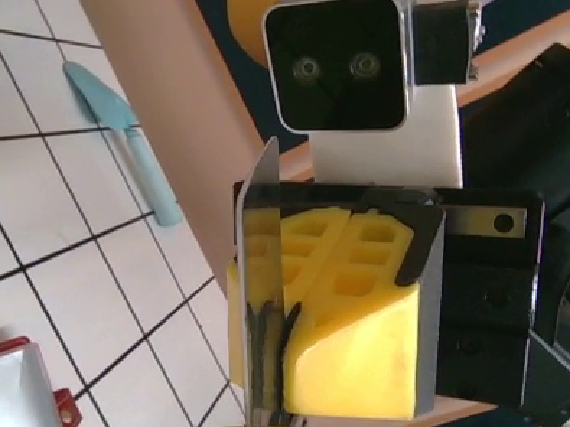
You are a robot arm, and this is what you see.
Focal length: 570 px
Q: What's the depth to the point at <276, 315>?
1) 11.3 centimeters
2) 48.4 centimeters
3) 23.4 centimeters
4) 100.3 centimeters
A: 1)
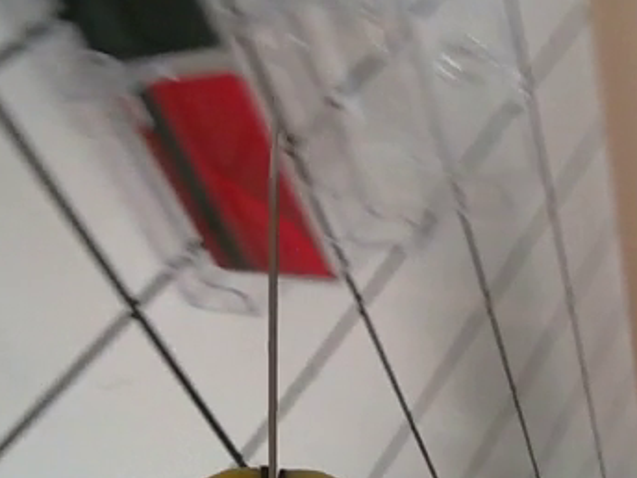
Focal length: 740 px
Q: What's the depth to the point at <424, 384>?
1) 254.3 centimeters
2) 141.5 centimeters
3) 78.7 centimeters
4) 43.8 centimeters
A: 4)
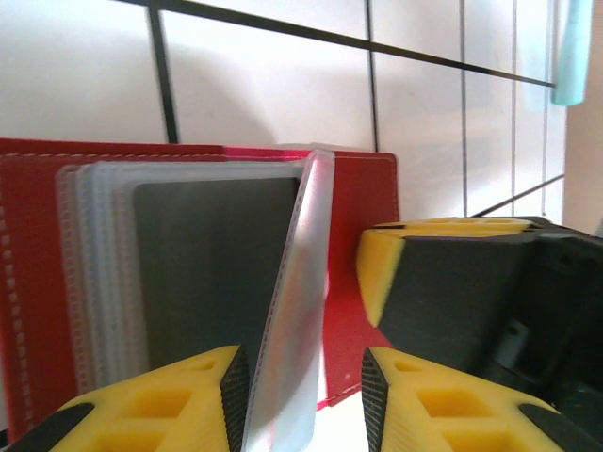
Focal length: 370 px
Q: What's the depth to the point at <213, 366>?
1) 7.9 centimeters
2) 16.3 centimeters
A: 1)
